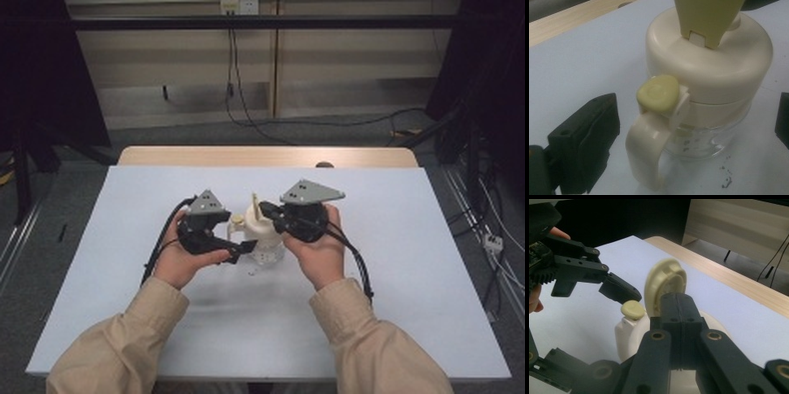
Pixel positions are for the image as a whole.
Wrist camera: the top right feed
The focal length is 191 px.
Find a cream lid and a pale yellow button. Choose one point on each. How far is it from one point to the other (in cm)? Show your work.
Cream lid: pixel (712, 59), depth ≈ 9.9 cm
Pale yellow button: pixel (659, 92), depth ≈ 8.6 cm
Offset in the image plane ≈ 3.1 cm
Depth offset = 9.9 − 8.6 = 1.3 cm
Total distance = √(offset in the image plane² + depth offset²) = √(3.1² + 1.3²) = 3.4 cm
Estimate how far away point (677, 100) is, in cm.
9.0
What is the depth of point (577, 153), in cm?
6.2
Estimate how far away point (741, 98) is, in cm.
10.8
